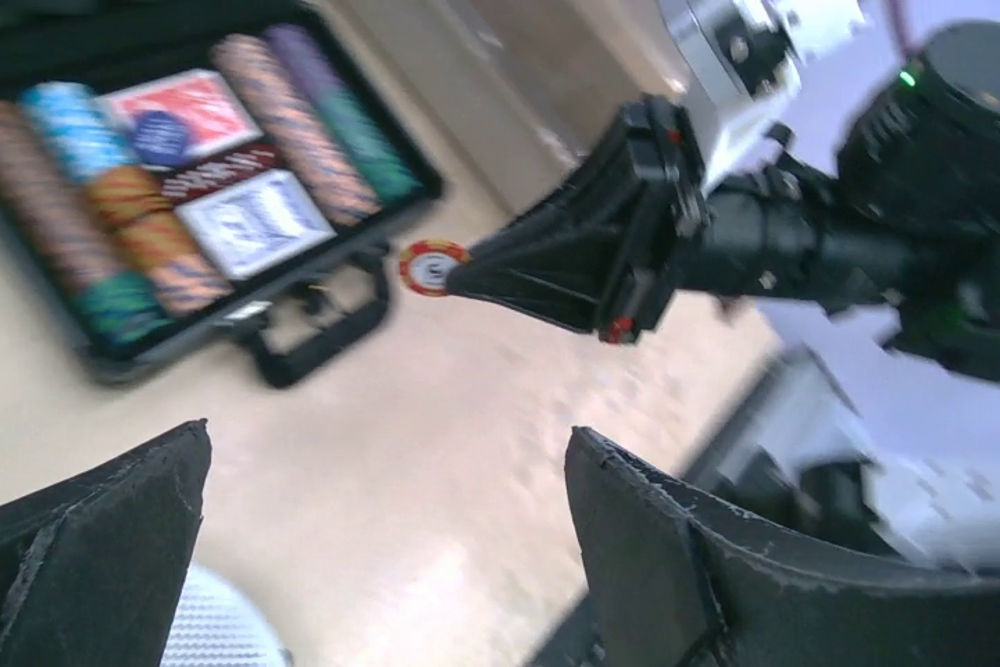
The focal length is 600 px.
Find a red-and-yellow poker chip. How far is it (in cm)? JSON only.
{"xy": [432, 267], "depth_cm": 31.3}
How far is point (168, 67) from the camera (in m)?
0.455
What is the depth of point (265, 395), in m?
0.435
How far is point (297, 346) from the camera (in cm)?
43.8
